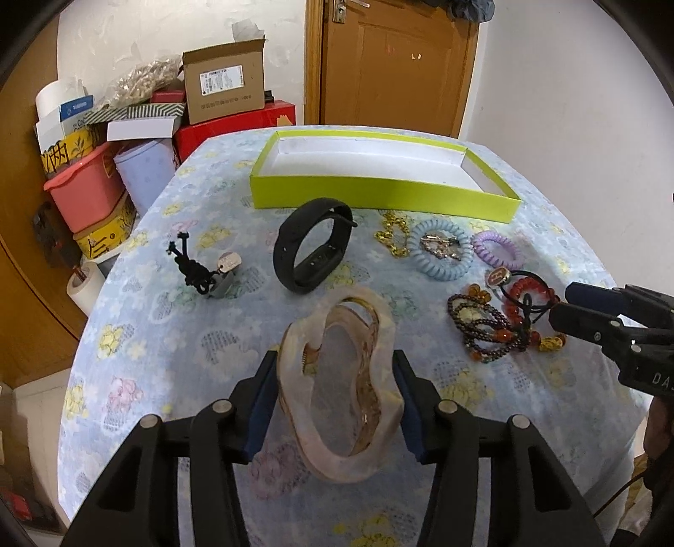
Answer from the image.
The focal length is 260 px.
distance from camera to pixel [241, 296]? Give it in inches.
6.3 inches

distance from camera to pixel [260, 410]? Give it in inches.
3.1 inches

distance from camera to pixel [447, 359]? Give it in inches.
5.3 inches

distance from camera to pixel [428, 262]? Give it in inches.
6.9 inches

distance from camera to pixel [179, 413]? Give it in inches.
4.2 inches

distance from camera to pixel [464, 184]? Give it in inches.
11.2 inches

